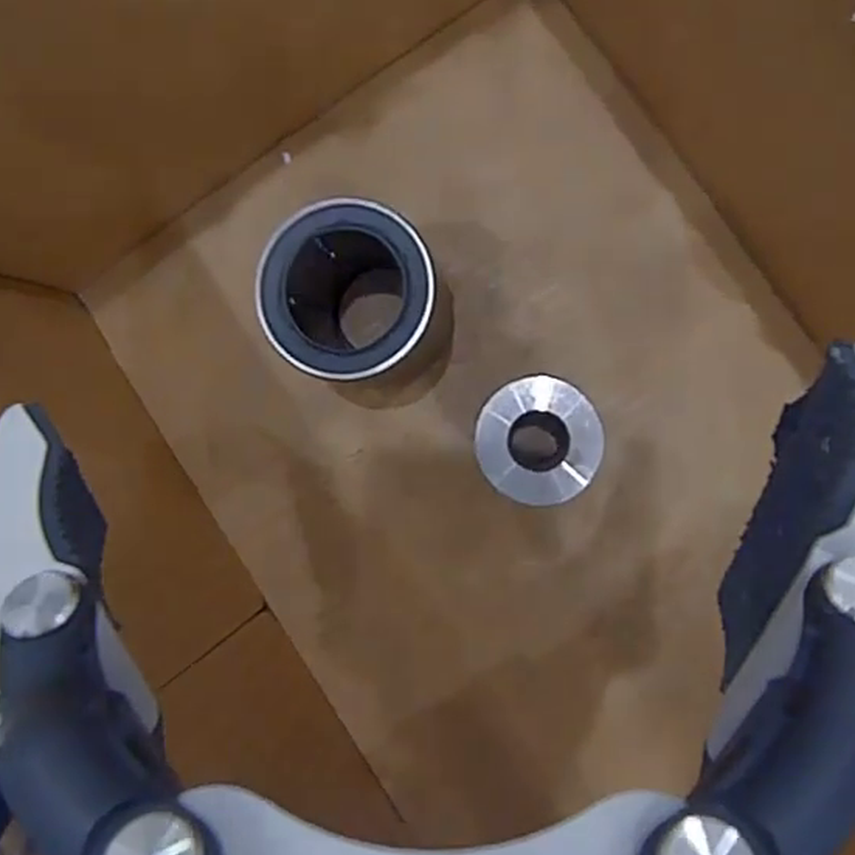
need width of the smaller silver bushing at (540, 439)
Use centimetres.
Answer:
3.7 centimetres
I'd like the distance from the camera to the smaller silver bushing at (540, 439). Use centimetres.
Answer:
22.5 centimetres
